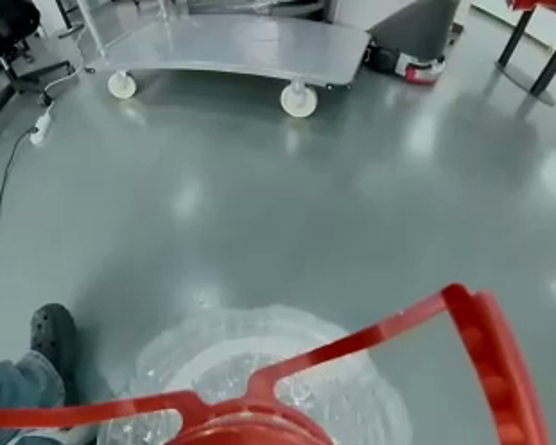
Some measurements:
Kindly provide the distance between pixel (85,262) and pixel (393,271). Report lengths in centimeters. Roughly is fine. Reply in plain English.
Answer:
A string stretched from pixel (85,262) to pixel (393,271) would measure 82 cm.
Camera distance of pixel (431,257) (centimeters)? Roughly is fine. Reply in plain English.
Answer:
Along the camera's viewing axis, pixel (431,257) is 70 cm out.
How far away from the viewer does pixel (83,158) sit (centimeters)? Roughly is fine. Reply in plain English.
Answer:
From the viewpoint of this photo, pixel (83,158) is 92 cm away.
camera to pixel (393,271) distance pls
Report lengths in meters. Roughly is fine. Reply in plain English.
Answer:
Seen from the camera, pixel (393,271) lies at a depth of 0.67 m.
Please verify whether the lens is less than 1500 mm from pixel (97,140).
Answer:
yes
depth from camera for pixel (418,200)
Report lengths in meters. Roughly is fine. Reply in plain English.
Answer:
The estimated depth of pixel (418,200) from the camera is 0.83 m.
